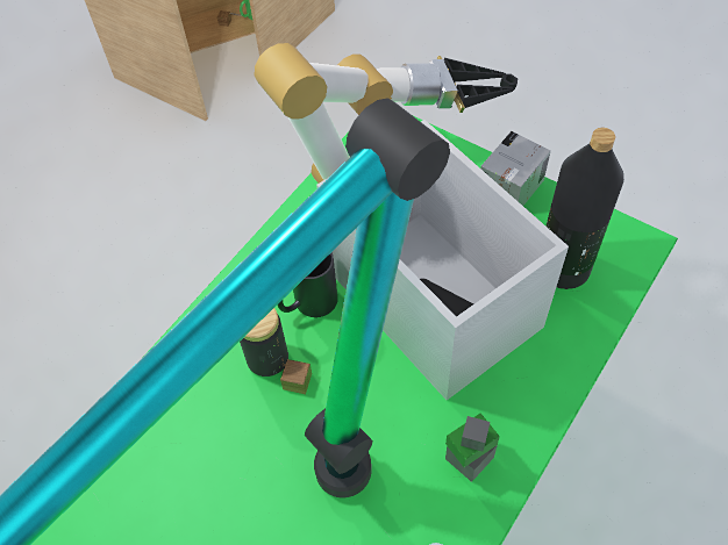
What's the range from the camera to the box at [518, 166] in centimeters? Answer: 135.8 cm
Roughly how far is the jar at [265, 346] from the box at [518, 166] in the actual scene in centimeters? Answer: 52.1 cm
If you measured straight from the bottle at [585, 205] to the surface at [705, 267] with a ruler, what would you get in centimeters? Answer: 138.3 cm
